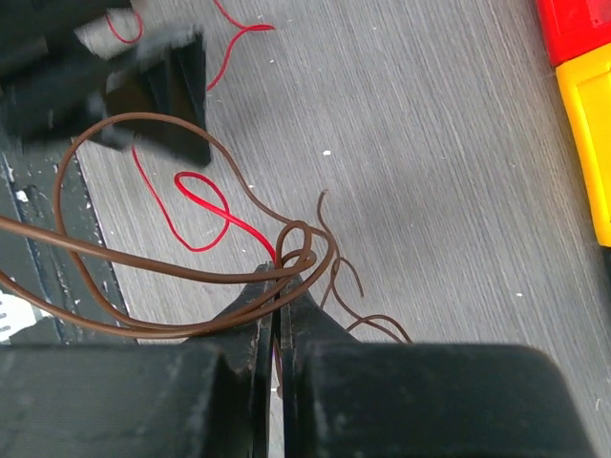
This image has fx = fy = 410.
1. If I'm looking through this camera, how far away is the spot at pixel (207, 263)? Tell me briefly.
The spot at pixel (207, 263) sits 0.32 metres from the camera.
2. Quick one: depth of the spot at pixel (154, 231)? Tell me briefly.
In camera coordinates, the spot at pixel (154, 231) has a depth of 0.32 metres.
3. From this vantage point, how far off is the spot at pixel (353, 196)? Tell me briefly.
Measured from the camera, the spot at pixel (353, 196) is 0.31 metres away.
